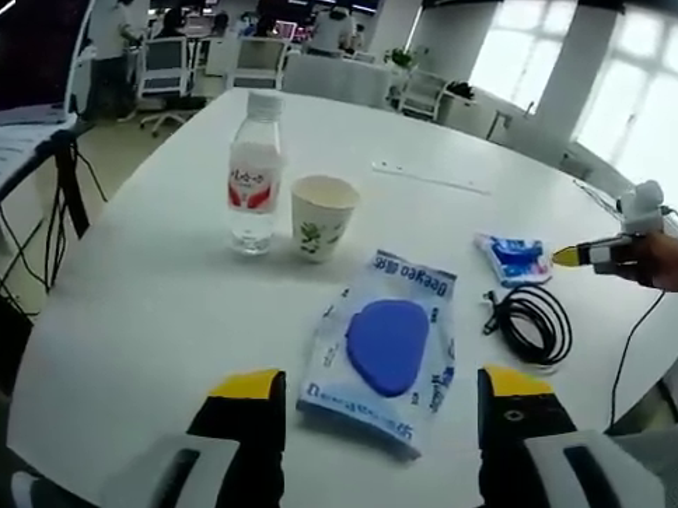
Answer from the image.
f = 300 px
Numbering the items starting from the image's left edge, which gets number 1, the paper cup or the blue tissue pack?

the paper cup

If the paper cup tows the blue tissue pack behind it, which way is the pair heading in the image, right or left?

left

